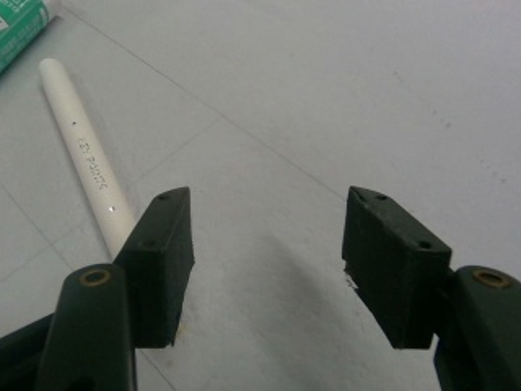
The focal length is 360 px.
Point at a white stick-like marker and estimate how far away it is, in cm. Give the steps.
Location: (106, 199)
Edges: (73, 160), (102, 149)
Span in pixels = √((102 - 73)² + (160 - 149)²) = 31 px
True span ≈ 1.2 cm
Distance = focal length · true span / span in pixels = 360 · 1.2 / 31 = 13.9 cm
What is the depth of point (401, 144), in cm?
16.3
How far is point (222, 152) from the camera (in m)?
0.16
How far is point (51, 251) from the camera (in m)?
0.13
